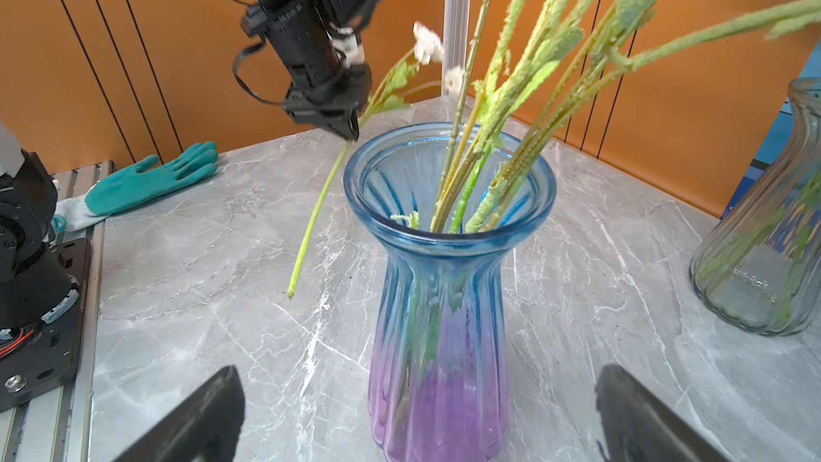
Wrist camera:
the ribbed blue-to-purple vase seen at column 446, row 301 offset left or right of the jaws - Right: 1.1 centimeters.
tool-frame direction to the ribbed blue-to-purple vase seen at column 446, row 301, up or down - Down.
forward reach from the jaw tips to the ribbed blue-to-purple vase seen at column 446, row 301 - 6.8 centimeters.
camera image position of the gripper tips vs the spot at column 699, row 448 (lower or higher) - Higher.
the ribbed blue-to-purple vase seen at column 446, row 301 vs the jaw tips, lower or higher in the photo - Higher.
